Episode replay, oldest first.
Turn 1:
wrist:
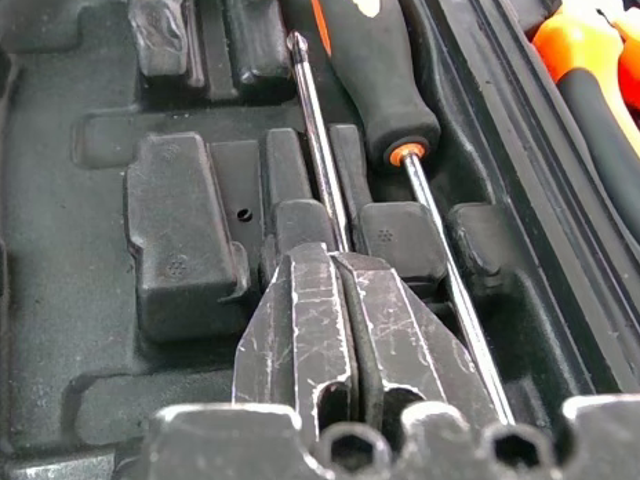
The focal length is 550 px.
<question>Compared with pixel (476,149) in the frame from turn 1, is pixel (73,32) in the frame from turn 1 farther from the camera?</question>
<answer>yep</answer>
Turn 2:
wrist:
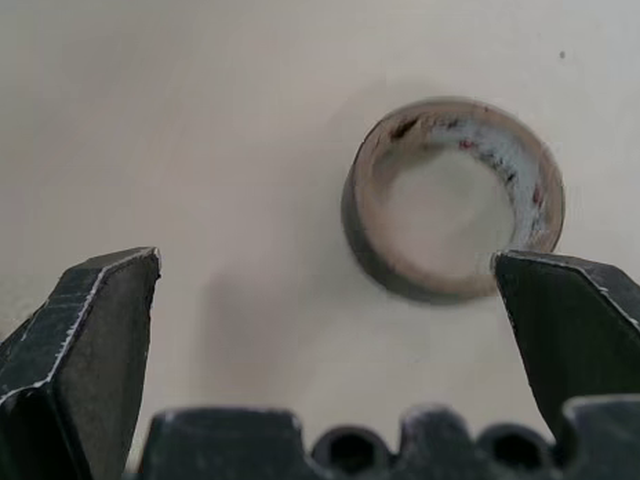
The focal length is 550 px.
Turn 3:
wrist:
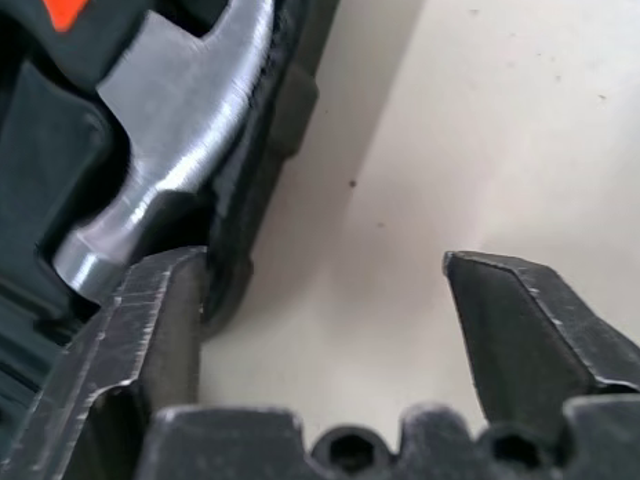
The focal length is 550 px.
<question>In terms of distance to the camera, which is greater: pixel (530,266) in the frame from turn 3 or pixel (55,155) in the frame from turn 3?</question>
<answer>pixel (55,155) in the frame from turn 3</answer>
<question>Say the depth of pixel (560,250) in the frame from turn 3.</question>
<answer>11.4 centimeters</answer>
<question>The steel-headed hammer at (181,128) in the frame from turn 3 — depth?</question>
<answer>11.6 centimeters</answer>
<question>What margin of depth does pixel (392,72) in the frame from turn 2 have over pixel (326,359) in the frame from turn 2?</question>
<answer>2.6 centimeters</answer>
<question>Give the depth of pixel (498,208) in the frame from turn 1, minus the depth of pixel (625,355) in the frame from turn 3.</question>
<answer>5.8 centimeters</answer>
